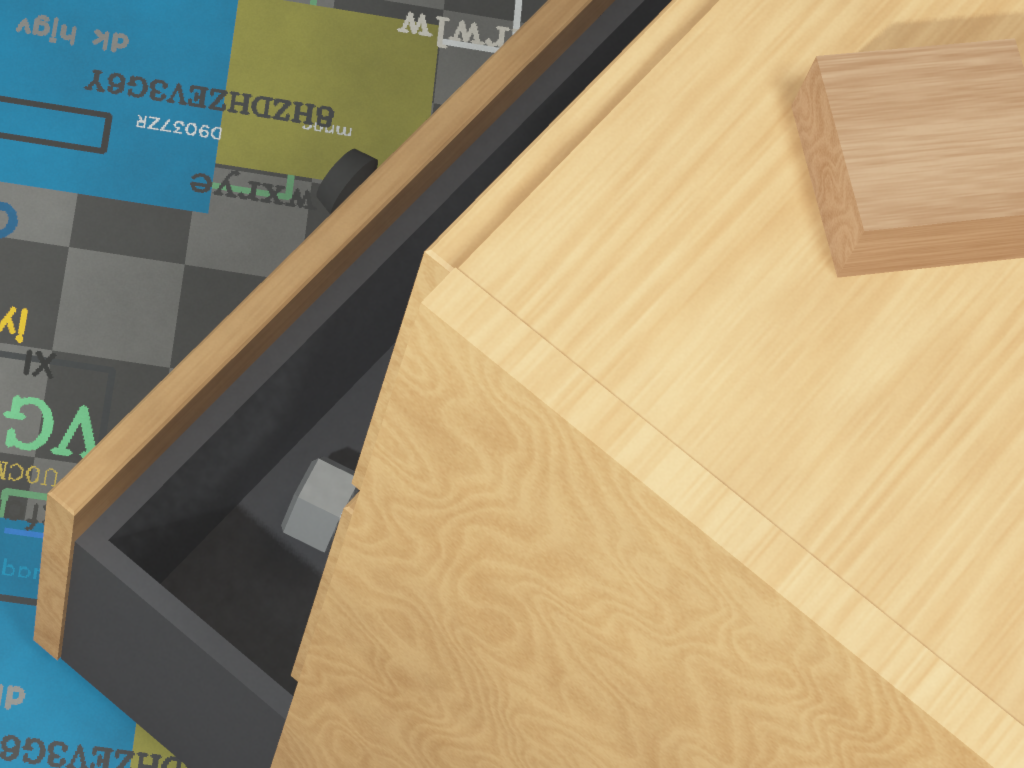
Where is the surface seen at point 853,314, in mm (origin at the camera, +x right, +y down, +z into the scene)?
(81, -16, 734)

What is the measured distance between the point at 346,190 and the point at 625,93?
41.6cm

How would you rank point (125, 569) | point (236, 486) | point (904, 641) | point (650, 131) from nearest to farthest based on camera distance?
point (904, 641) < point (650, 131) < point (125, 569) < point (236, 486)

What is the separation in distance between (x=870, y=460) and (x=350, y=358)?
1.613ft

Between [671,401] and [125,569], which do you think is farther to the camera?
[125,569]

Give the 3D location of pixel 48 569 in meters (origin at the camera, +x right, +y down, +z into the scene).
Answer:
(-0.163, 0.065, 1.089)

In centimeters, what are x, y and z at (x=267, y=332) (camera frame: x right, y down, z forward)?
(-8.6, -1.8, 108.4)

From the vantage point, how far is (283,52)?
4.276ft

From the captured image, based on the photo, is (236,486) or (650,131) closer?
(650,131)

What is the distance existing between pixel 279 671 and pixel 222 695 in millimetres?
102

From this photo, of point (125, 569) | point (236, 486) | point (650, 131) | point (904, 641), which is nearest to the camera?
point (904, 641)

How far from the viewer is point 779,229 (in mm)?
740

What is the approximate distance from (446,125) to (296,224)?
0.17 meters

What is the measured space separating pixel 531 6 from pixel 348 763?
46.7 centimetres

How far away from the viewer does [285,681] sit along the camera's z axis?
3.832ft

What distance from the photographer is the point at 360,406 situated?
122.2cm

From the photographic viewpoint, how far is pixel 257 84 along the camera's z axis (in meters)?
1.29

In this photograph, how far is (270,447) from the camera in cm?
117.5

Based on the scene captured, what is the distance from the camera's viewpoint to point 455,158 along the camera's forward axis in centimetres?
114.4

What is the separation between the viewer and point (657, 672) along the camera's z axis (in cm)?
77.1

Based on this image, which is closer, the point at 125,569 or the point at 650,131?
the point at 650,131

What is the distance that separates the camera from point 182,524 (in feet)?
3.73

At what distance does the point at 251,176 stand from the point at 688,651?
0.57 m
